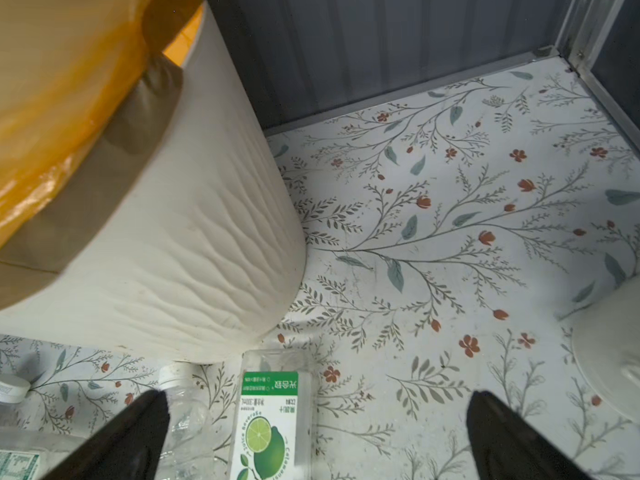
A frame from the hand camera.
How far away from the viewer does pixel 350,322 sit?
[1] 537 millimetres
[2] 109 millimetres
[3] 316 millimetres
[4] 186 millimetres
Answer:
3
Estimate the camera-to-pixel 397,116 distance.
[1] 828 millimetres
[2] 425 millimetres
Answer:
2
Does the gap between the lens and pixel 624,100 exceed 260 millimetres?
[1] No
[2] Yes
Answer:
2
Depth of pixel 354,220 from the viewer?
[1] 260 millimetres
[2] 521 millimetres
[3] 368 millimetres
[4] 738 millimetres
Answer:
3
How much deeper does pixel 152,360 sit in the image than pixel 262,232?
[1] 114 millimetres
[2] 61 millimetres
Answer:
1
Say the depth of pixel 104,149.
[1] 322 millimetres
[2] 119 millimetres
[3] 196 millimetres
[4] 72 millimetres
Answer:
2
